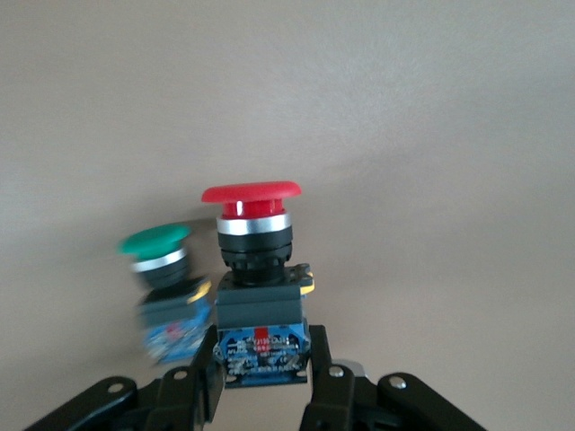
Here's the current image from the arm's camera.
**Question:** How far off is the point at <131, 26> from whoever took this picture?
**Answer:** It's 8.0 in away.

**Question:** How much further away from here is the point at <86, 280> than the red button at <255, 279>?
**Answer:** The point at <86, 280> is farther by 3.6 in.

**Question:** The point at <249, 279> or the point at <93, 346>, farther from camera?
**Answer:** The point at <93, 346>, by depth.

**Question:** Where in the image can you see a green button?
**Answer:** <157, 260>

